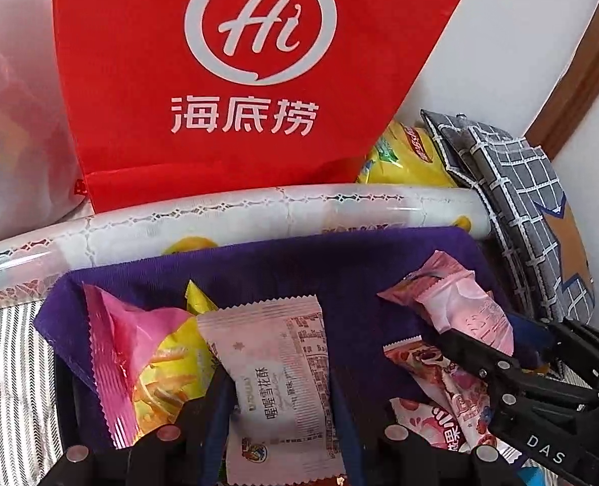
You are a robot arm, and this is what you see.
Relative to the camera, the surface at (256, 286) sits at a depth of 19.8 centimeters.
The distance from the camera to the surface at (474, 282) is 17.6 centimeters.
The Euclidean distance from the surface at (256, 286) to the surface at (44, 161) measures 18.8 centimeters.
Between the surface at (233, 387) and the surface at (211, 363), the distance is 1.8 centimeters.
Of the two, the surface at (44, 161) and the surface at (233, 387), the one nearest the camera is the surface at (233, 387).
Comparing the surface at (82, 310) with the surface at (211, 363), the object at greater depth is the surface at (82, 310).
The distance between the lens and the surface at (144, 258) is 16.2 centimeters.
